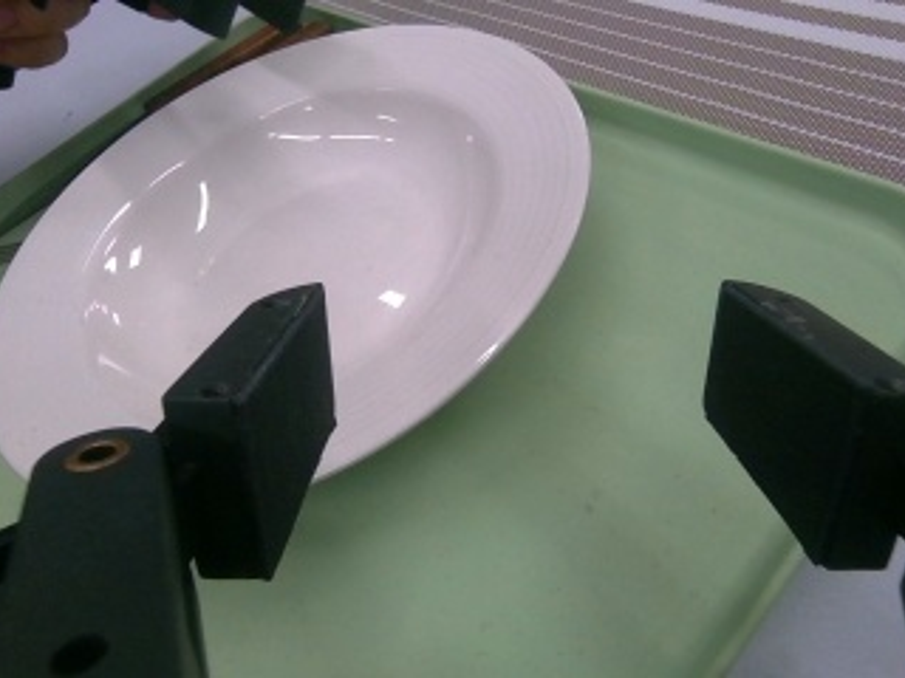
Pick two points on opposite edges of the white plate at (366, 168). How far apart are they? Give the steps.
Physical span: about 20.5 cm
Opposite edges: (1, 450), (567, 91)
Apparent span = sqrt((567 - 1)^2 + (450 - 91)^2) = 670 px
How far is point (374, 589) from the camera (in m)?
0.159
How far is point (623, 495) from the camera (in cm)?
15.7
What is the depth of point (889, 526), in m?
0.075
